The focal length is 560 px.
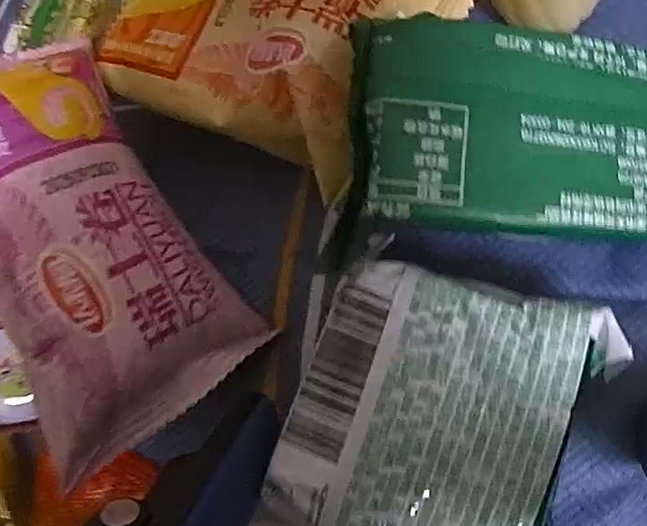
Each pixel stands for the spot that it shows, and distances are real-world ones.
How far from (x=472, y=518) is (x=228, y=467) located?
43mm

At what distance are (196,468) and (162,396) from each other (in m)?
0.029

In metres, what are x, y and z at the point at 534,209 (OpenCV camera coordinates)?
(0.037, -0.010, 0.094)

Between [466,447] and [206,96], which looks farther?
[206,96]

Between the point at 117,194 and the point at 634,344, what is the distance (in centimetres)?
11.7

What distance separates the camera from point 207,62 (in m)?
0.130

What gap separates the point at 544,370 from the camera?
9.1 centimetres

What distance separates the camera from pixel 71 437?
0.326 feet

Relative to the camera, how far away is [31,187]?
0.338 ft

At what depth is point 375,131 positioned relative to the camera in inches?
3.87

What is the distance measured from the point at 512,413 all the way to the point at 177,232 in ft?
0.261

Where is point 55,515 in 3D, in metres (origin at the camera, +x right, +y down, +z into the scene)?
(-0.086, 0.075, 0.145)

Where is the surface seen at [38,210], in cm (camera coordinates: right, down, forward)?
(-5.8, -1.0, 10.3)

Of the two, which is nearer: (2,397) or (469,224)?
(469,224)

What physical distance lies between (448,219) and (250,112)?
2.11 inches

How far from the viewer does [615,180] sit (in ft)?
0.305

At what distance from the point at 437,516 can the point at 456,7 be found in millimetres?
109

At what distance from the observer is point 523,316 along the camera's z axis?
96 millimetres

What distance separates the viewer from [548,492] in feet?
0.288

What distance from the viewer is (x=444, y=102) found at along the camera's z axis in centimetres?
9.7

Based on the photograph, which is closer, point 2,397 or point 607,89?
point 607,89
